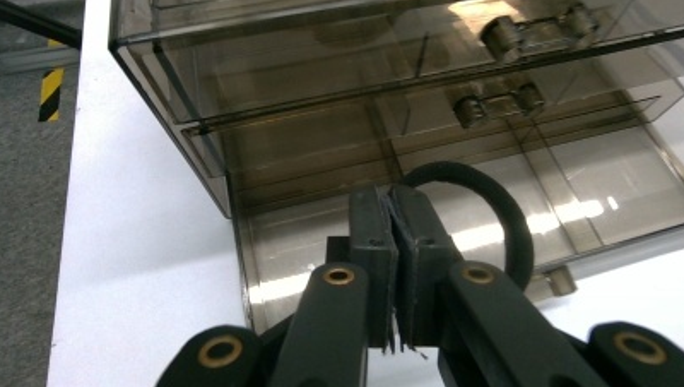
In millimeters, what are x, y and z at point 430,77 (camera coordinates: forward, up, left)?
(127, 39, -30)

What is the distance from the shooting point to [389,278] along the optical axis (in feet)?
0.245

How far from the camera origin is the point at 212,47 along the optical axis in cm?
9.6

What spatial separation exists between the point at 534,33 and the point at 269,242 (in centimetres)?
13.1

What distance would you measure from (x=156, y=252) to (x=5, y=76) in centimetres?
124.6

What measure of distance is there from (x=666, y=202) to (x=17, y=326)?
0.993 m

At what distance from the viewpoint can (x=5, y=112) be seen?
3.180ft

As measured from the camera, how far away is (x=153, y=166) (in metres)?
0.192

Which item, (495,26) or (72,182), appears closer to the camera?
(495,26)

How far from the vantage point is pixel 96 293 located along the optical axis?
0.533 feet

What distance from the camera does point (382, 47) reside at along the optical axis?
110mm

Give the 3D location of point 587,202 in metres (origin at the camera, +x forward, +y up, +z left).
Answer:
(0.182, -0.005, -0.122)

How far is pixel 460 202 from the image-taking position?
0.598 feet

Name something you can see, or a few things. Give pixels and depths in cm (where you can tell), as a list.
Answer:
- black ring (507, 202)
- small knob (561, 281): 14.6 cm

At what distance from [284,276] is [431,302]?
0.102 m

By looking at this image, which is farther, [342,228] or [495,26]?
[342,228]

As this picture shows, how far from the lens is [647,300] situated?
162 mm
